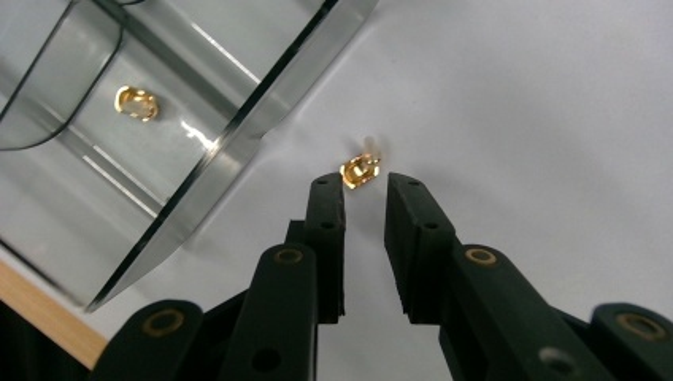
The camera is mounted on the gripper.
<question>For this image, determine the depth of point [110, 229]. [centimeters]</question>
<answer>13.2 centimeters</answer>
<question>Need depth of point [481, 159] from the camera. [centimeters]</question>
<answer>11.8 centimeters</answer>
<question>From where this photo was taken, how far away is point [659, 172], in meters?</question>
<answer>0.115 meters</answer>
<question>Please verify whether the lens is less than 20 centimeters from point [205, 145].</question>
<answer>yes</answer>
